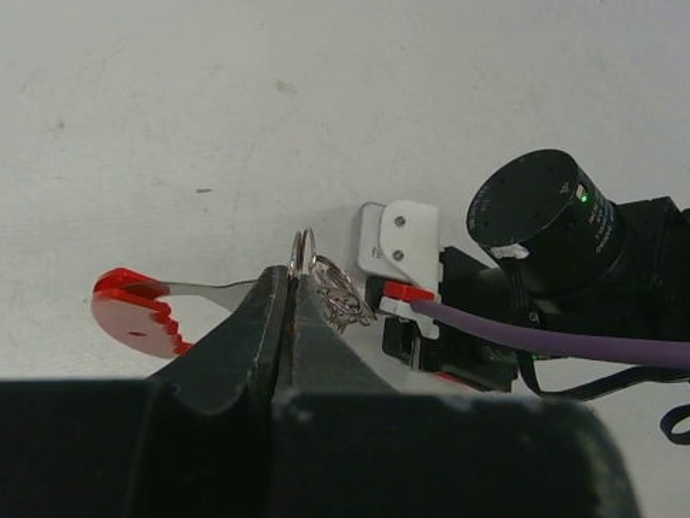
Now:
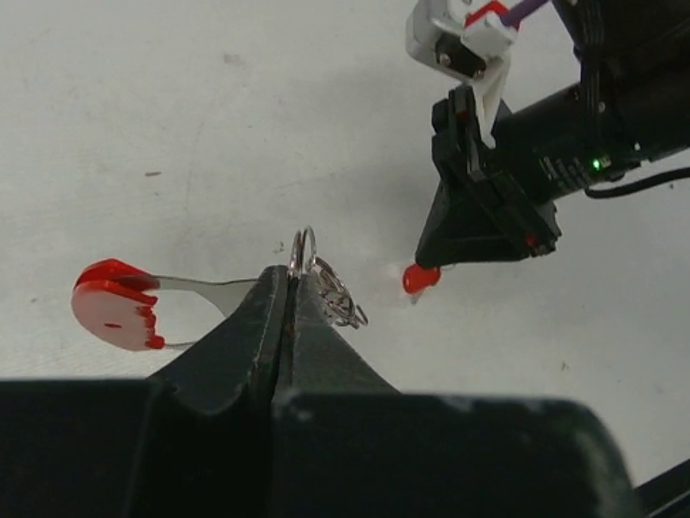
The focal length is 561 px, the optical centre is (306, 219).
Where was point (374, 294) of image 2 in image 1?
hidden
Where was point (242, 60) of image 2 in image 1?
[294, 89]
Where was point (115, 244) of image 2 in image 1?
[163, 255]
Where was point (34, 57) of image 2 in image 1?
[103, 75]
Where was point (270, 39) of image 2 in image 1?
[322, 70]
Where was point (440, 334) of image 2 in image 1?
hidden
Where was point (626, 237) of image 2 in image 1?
hidden
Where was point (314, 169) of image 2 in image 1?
[356, 197]
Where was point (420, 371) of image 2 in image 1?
hidden
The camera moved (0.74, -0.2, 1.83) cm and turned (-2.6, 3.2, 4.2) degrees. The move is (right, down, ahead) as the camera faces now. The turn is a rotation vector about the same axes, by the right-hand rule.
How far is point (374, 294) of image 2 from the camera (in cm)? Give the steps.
Match in image 1: hidden, so can't triangulate
Depth by eye ≈ 44.6 cm
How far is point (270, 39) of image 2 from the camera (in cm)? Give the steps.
Match in image 1: (322, 70)
Lens distortion: small
Without the rotation = (322, 70) rotated by (2.6, -3.2, -4.2) degrees = (279, 43)
Parallax in x = 279 - 270 = 9 px, too small to triangulate
Depth by eye ≈ 50.6 cm
